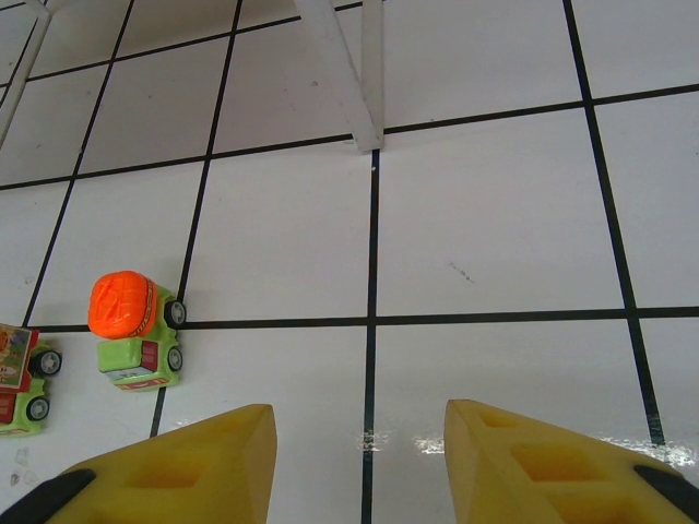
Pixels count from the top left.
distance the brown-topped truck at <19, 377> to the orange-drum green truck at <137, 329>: 7.4 centimeters
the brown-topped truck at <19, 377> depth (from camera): 20.3 centimeters
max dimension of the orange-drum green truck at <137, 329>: 5.2 centimeters
